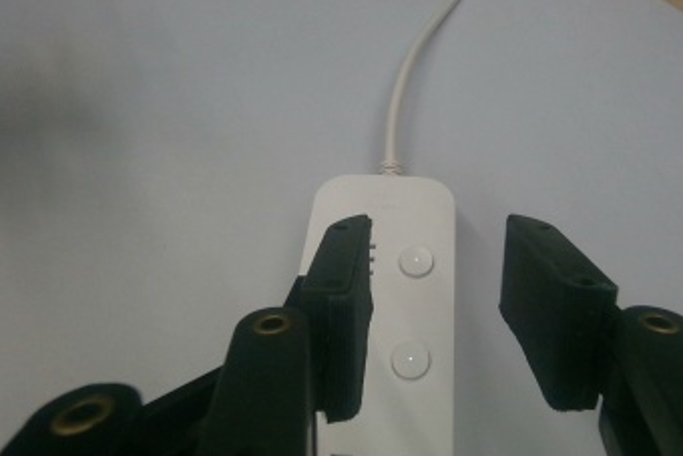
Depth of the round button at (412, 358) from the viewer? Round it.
approx. 17 centimeters
